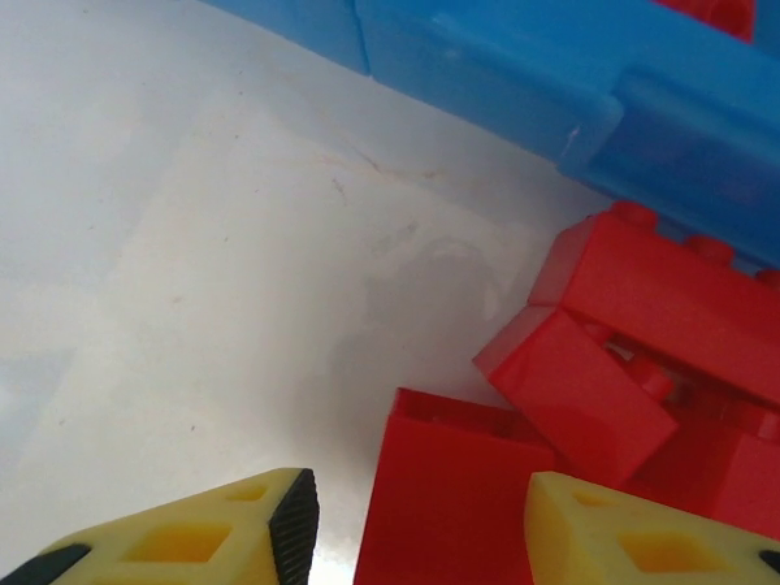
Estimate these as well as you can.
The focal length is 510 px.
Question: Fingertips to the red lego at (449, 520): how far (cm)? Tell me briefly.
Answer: The Euclidean distance from the gripper fingertips to the red lego at (449, 520) is 0.7 centimetres.

